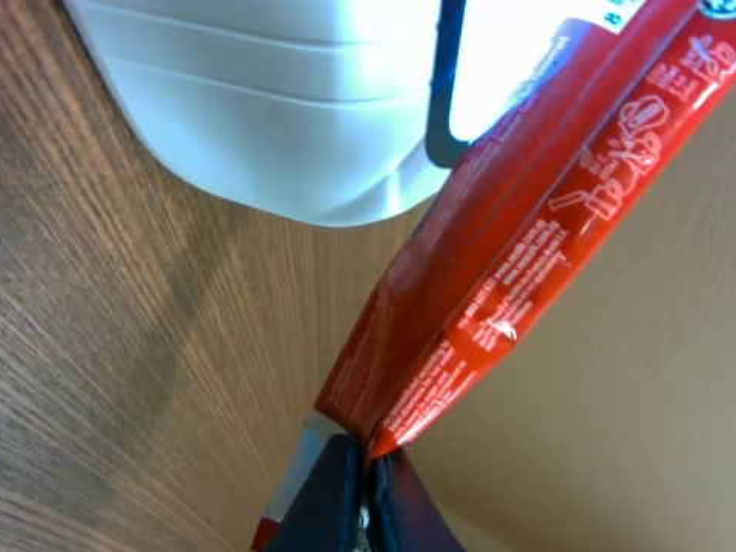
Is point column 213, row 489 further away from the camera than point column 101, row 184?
Yes
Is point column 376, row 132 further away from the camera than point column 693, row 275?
No
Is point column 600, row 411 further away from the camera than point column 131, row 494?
Yes
